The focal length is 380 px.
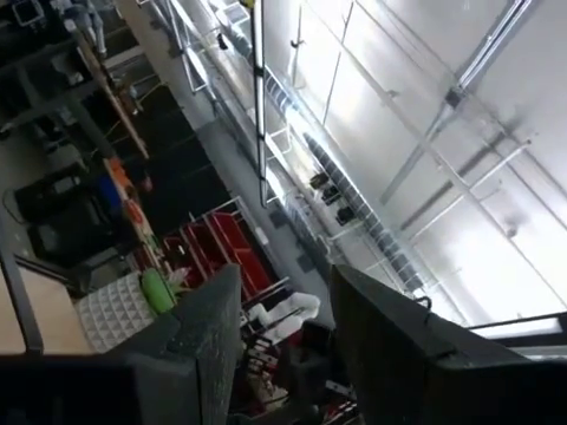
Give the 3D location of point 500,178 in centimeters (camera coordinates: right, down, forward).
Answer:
(151.5, -23.6, 279.1)

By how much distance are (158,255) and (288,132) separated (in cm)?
284.6

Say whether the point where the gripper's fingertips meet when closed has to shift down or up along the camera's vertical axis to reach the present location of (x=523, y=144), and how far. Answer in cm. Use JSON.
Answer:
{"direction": "up", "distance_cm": 44.3}

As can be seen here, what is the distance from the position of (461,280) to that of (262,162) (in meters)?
2.84

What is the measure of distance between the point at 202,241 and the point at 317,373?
4.09m

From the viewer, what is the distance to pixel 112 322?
0.61 metres

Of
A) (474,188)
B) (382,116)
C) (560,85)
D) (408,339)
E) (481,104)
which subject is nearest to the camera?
(408,339)

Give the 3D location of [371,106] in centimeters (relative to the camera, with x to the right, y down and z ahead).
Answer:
(83.0, -100.9, 372.5)

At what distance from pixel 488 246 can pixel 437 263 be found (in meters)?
0.76

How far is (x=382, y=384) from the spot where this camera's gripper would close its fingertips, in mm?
41

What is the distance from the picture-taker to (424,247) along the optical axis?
13.015 feet

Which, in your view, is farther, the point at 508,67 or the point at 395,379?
the point at 508,67

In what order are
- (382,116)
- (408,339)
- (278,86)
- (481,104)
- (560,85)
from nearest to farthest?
(408,339)
(560,85)
(481,104)
(382,116)
(278,86)

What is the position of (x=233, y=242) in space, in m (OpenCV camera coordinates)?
(-0.622, 0.367, 4.647)

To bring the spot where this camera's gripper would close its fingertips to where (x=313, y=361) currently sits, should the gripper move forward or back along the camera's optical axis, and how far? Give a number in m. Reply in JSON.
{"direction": "forward", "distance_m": 0.455}

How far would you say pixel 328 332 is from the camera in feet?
2.02

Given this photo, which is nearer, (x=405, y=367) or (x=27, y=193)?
(x=405, y=367)

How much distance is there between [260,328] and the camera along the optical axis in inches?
103.30

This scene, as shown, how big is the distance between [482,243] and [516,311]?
0.60 metres

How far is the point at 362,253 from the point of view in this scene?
4682 mm

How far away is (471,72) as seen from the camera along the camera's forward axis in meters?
2.50

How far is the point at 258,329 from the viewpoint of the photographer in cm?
261.7

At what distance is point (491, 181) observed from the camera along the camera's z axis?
9.425 ft

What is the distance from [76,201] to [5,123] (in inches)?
43.07

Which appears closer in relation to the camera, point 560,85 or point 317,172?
point 560,85

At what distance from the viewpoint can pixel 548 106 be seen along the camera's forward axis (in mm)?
2246

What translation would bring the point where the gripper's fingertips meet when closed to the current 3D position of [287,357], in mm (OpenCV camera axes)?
(3, 192, 450)
